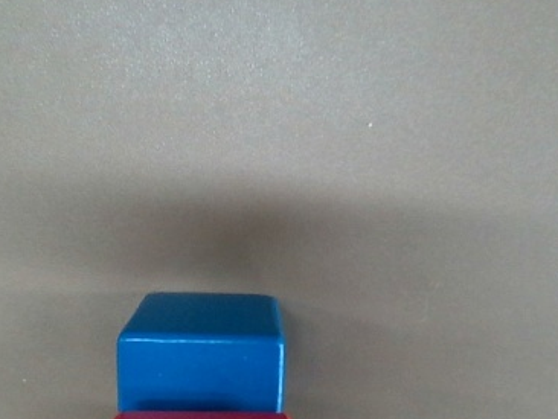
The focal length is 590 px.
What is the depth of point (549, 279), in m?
0.21
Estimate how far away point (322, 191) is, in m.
0.21
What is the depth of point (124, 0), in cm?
19.2
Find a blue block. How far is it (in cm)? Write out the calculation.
Position in the image: (192, 349)
Edges: (118, 351), (284, 353)
Size in the image = sqrt((284 - 118)**2 + (353 - 351)**2) = 166 px
Real size ~ 4.8 cm
Distance = focal length * real size / size in the image = 590 * 4.8 / 166 = 17.1 cm
